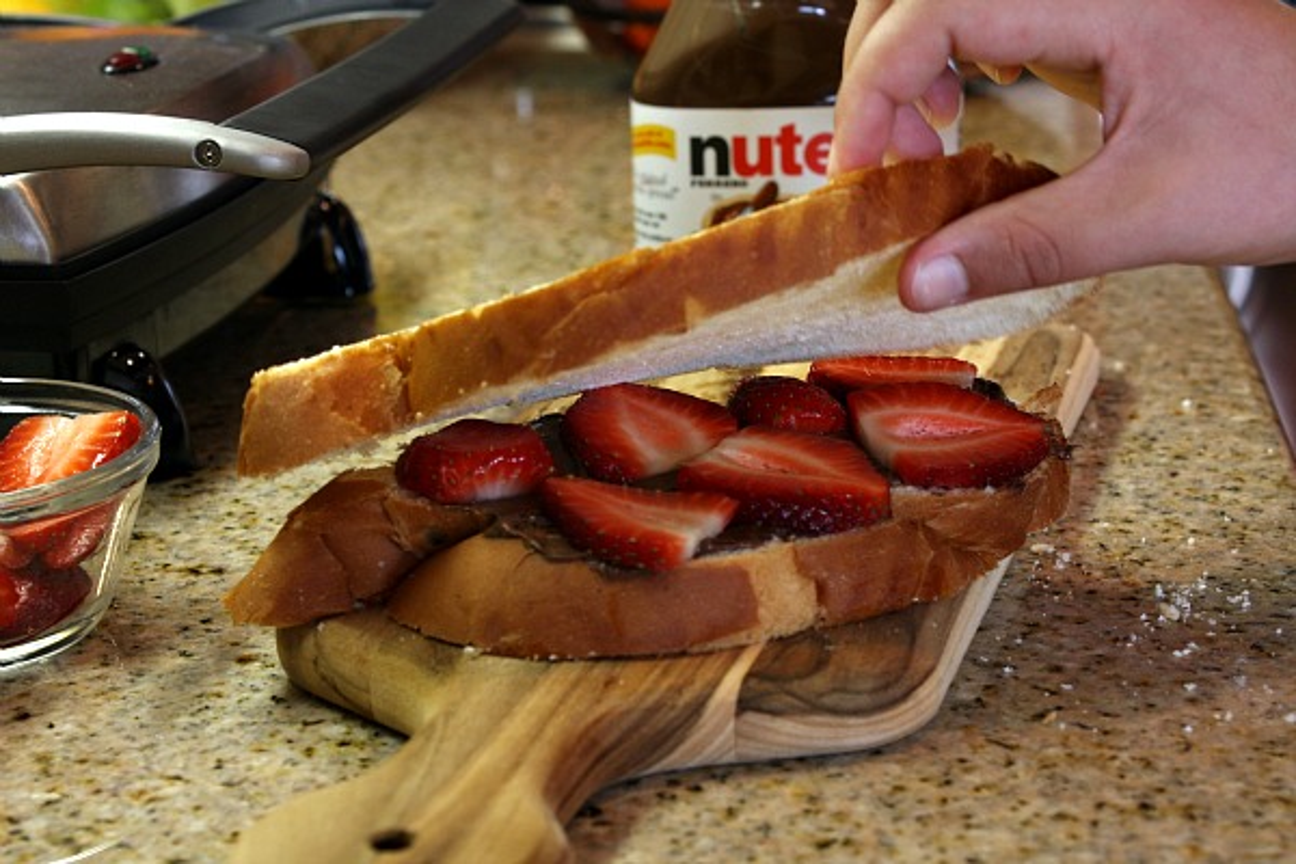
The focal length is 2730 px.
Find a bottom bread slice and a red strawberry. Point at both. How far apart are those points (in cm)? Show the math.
Bottom bread slice: pixel (724, 584), depth ≈ 48.5 cm
Red strawberry: pixel (791, 480), depth ≈ 49.9 cm
Offset in the image plane ≈ 2.2 cm
Depth offset = 49.9 - 48.5 = 1.4 cm
Distance = √(offset in the image plane² + depth offset²) = √(2.2² + 1.4²) = 2.6 cm
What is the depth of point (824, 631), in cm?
49.4
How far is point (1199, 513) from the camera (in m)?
0.578
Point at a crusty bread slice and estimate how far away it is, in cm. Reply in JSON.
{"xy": [659, 316], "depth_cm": 50.9}
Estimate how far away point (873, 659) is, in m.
0.487
